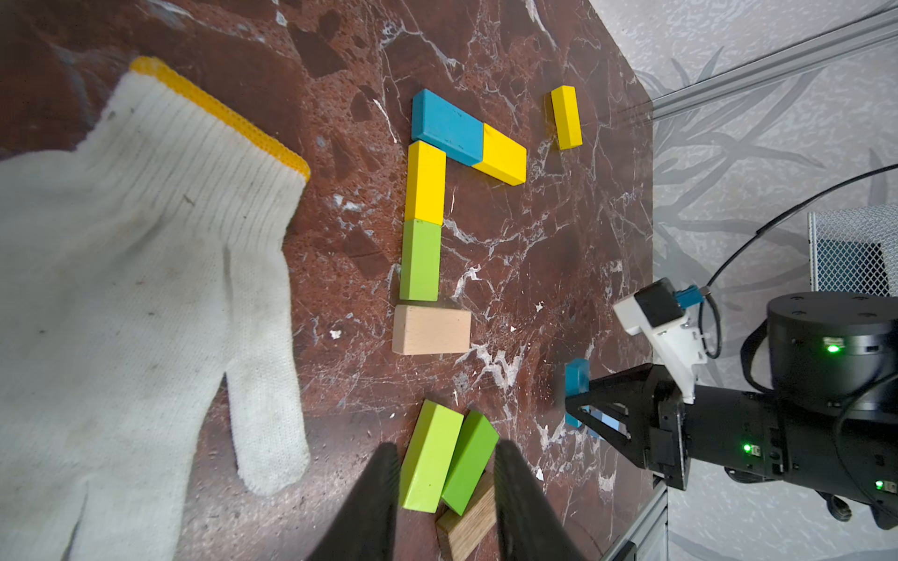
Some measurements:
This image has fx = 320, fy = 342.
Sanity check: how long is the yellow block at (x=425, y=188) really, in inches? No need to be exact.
2 in
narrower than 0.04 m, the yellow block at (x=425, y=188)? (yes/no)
Yes
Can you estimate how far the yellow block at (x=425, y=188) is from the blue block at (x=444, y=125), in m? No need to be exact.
0.05 m
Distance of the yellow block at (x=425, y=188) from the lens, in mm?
212 mm
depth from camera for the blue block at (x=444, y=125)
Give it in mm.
222 mm
